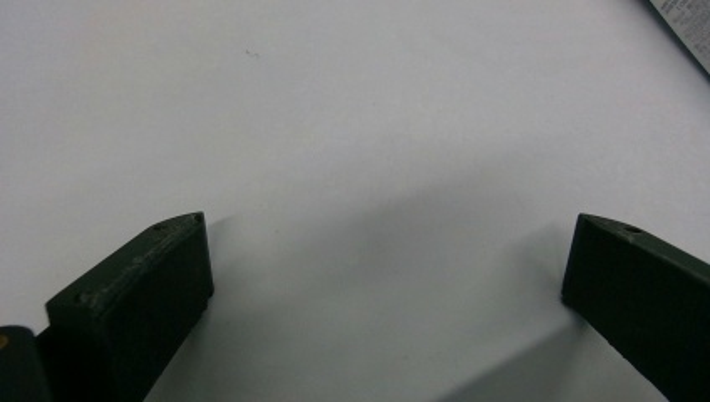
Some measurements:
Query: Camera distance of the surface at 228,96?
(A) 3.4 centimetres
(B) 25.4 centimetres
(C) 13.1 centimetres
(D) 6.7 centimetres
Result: (C) 13.1 centimetres
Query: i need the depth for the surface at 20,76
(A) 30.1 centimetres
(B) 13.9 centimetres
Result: (B) 13.9 centimetres
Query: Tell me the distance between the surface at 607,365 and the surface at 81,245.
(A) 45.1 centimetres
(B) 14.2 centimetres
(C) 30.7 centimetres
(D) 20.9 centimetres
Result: (B) 14.2 centimetres
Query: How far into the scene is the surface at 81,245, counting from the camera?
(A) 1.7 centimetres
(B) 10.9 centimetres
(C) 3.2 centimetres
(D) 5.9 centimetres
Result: (B) 10.9 centimetres
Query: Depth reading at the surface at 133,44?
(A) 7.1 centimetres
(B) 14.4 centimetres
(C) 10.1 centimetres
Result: (B) 14.4 centimetres
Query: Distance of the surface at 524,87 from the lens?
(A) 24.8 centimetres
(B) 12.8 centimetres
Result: (B) 12.8 centimetres
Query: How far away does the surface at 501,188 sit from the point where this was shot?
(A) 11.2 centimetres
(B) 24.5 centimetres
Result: (A) 11.2 centimetres
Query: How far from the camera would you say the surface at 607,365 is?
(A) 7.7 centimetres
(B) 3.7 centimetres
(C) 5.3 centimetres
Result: (A) 7.7 centimetres
